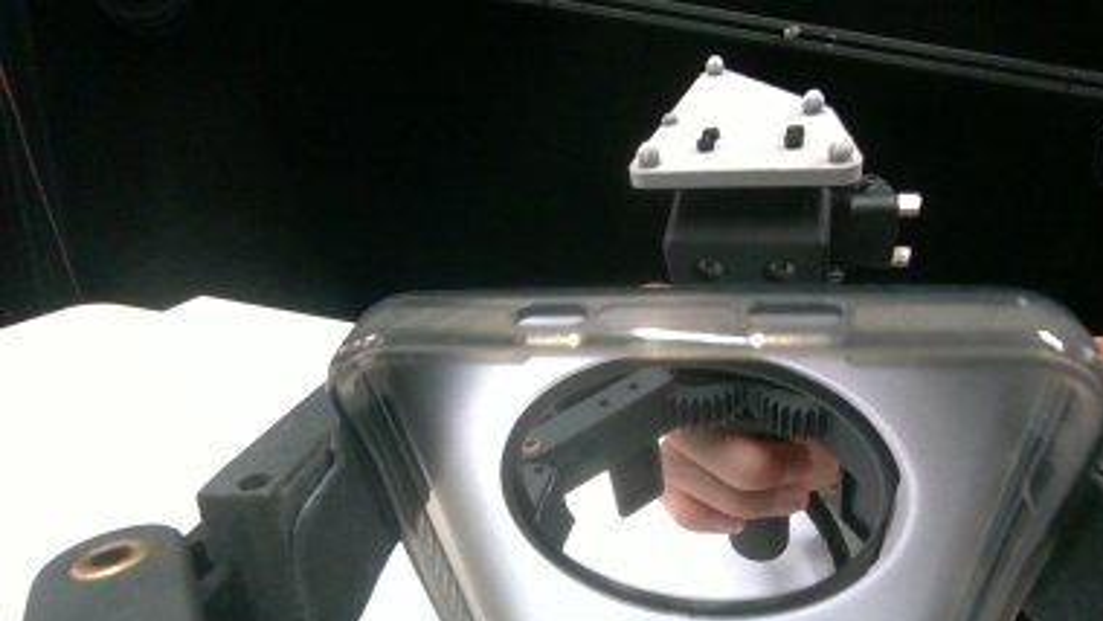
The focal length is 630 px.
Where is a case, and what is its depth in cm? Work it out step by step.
Position in the image: (509, 396)
Endpoints: (384, 491), (1072, 491)
Apparent size = 1072 - 384 = 688 px
Real size ~ 7.7 cm
Distance from the camera = focal length * real size / apparent size = 630 * 7.7 / 688 = 7.1 cm
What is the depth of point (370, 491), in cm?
7.9
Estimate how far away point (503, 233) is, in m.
1.160
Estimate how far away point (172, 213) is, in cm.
122.8
